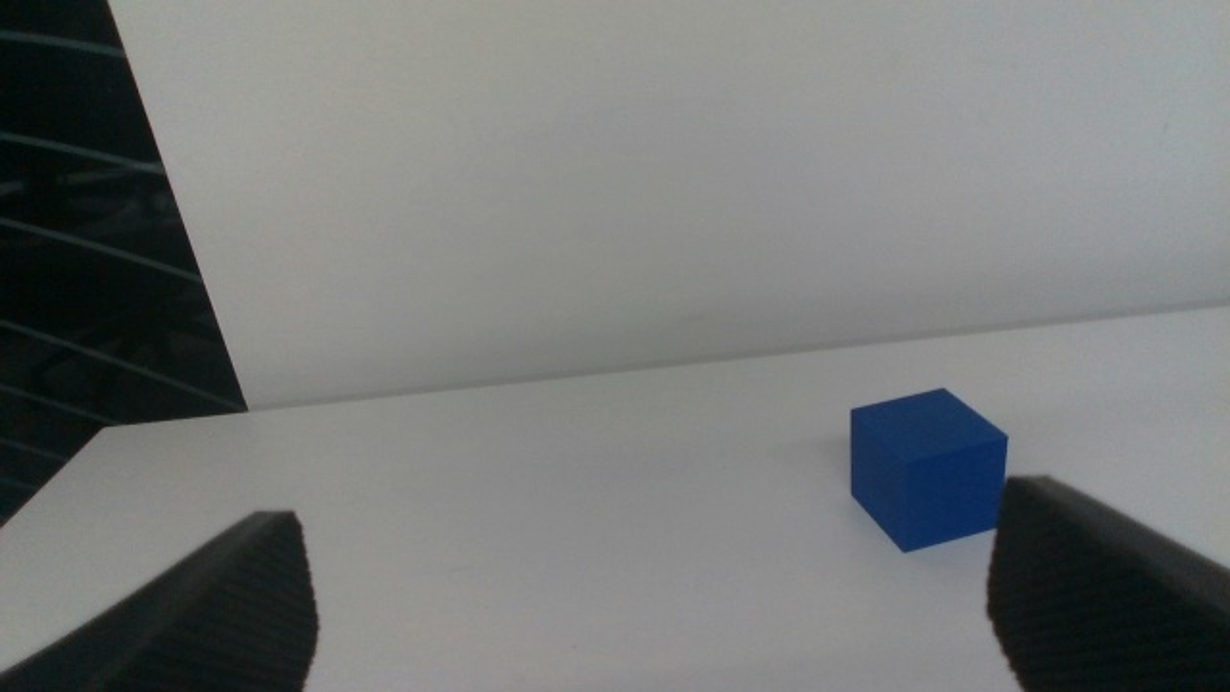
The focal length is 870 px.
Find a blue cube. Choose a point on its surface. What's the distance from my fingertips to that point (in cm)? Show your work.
Where the fingertips would meet: at (651, 559), depth ≈ 11.9 cm
Blue cube: at (929, 450), depth ≈ 38.8 cm
Forward = object depth − fingertip depth = 38.8 − 11.9 = 26.9 cm
Right of the fingertips ≈ 13.2 cm
Down from the fingertips ≈ 1.6 cm
Distance = √(forward² + right² + down²) = √(26.9² + 13.2² + 1.6²) = 30.0 cm
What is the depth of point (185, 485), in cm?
52.5
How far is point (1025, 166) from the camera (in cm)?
60.3
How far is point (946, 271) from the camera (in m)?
0.634
